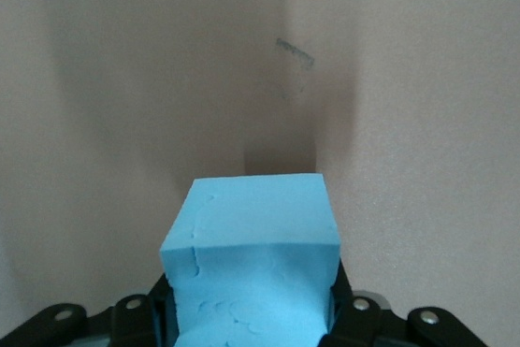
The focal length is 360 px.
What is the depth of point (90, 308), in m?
0.221
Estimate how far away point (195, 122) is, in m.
0.181
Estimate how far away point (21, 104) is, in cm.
18.6
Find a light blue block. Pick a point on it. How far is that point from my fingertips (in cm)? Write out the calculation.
Where the fingertips would meet: pixel (257, 284), depth ≈ 16.4 cm
Light blue block: pixel (252, 245), depth ≈ 11.6 cm
Forward = object depth - fingertip depth = 11.6 - 16.4 = -4.8 cm
Right of the fingertips ≈ 0.1 cm
Down from the fingertips ≈ -3.1 cm
Total distance = sqrt(forward^2 + right^2 + down^2) = sqrt((-4.8)^2 + 0.1^2 + (-3.1)^2) = 5.7 cm
